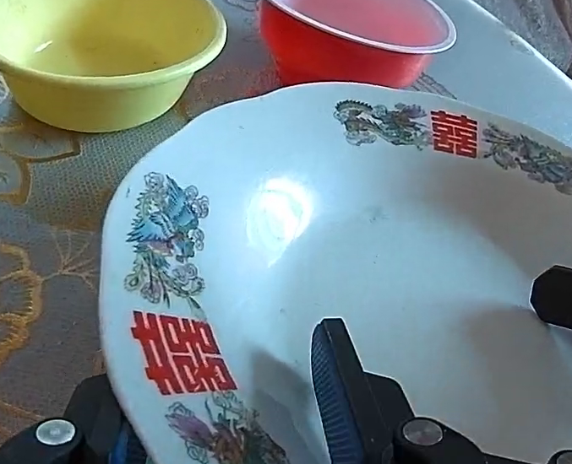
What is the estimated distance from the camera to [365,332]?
157 mm

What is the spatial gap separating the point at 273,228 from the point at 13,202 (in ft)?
0.34

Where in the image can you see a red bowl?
(350, 20)

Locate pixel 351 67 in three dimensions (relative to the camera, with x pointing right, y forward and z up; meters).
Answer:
(0.032, 0.237, 0.078)

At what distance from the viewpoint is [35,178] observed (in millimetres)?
193

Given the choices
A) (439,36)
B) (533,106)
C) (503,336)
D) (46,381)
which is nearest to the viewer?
(46,381)

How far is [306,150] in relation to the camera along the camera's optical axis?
7.09 inches

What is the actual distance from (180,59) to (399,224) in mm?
137

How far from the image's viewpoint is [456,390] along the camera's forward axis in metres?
0.15

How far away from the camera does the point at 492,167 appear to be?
0.20 m

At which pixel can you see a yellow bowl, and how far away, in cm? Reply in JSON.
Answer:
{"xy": [96, 52], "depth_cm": 25.1}

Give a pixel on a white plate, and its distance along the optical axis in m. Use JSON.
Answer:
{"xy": [410, 246], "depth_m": 0.183}

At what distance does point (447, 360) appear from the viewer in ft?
0.51

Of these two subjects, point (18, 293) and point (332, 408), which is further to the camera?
point (18, 293)

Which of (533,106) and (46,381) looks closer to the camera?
(46,381)

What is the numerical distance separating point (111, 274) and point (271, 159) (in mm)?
79

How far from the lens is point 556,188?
0.19m

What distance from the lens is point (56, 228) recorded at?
0.591 feet

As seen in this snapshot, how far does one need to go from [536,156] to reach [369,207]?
7.6cm

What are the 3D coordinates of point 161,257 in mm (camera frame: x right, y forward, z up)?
(-30, 122, -6)
